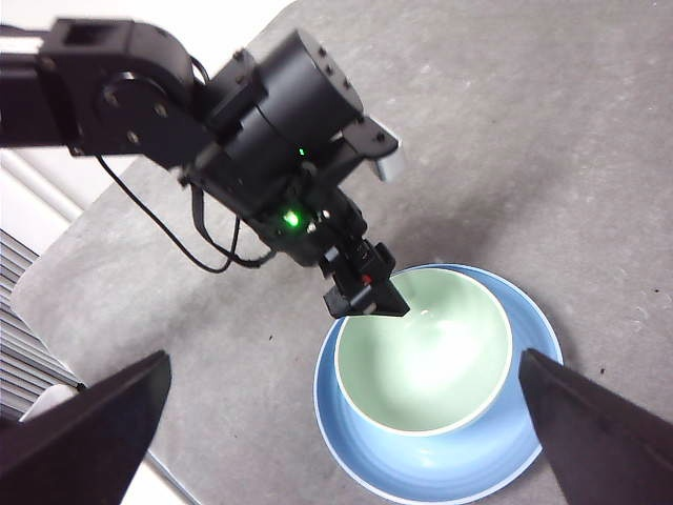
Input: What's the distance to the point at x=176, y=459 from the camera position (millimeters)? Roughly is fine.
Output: 445 mm
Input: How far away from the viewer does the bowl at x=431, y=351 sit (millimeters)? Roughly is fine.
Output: 403 mm
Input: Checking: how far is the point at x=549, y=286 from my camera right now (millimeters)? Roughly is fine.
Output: 407 mm
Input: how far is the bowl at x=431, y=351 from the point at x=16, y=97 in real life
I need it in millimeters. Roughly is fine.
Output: 331 mm
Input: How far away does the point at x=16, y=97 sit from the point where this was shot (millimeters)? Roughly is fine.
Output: 224 mm
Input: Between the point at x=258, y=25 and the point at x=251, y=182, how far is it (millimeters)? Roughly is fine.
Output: 967 mm
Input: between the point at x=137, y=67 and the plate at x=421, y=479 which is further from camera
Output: the plate at x=421, y=479
